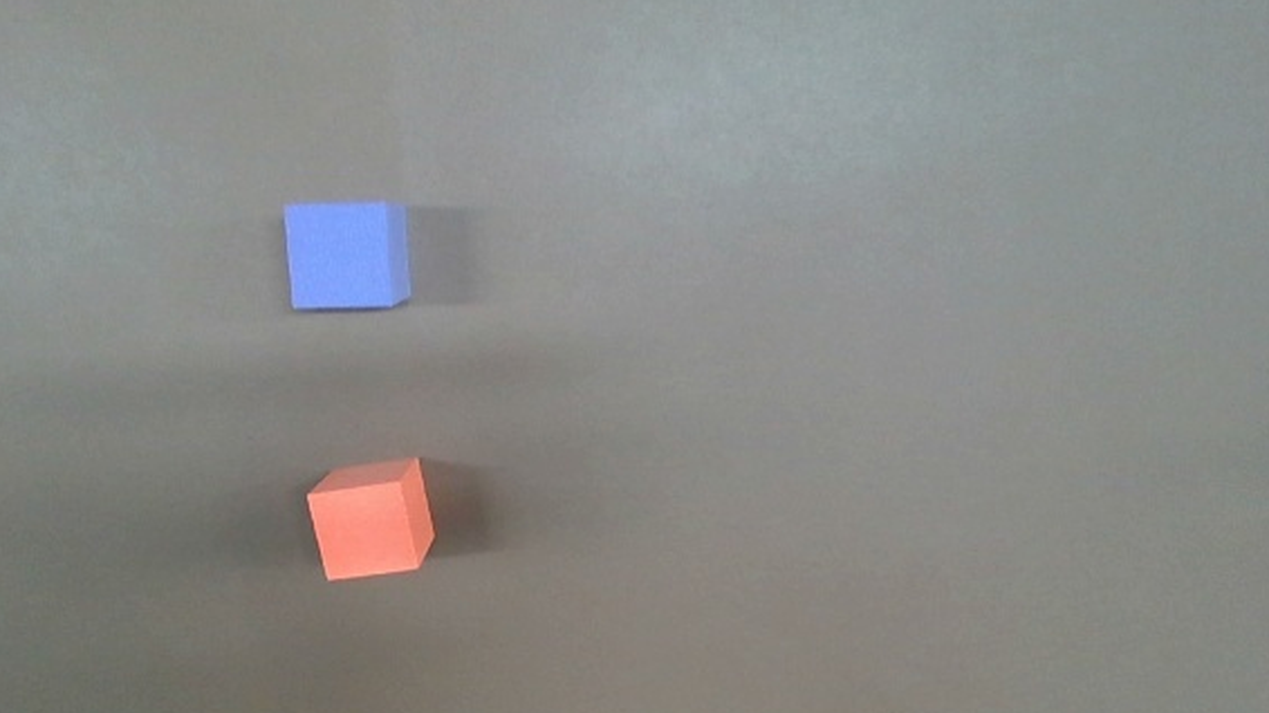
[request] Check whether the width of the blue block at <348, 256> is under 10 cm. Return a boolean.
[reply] True
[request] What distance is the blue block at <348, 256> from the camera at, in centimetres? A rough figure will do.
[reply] 52 cm.
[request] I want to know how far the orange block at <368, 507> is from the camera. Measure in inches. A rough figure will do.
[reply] 22 in.
